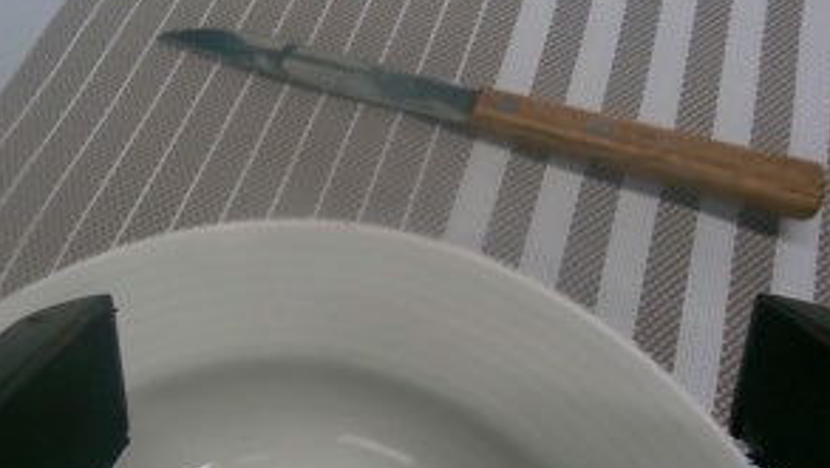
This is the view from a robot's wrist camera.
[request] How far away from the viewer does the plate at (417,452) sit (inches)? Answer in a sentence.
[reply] From the viewpoint of this photo, the plate at (417,452) is 5.4 in away.
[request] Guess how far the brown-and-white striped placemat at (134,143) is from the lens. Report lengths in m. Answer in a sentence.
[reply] In camera coordinates, the brown-and-white striped placemat at (134,143) has a depth of 0.192 m.
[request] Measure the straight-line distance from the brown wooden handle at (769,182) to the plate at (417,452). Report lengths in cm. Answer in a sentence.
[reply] The actual distance between the brown wooden handle at (769,182) and the plate at (417,452) is close to 11.8 cm.
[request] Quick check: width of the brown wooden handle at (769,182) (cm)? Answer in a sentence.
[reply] A grasp on the brown wooden handle at (769,182) requires a jaw opening of about 1.3 cm.
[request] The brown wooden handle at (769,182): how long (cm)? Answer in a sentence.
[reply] Lengthwise, the brown wooden handle at (769,182) comes in at around 9.5 cm.
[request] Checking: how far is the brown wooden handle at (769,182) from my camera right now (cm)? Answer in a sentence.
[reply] The brown wooden handle at (769,182) appears at a camera distance of 16.3 cm.
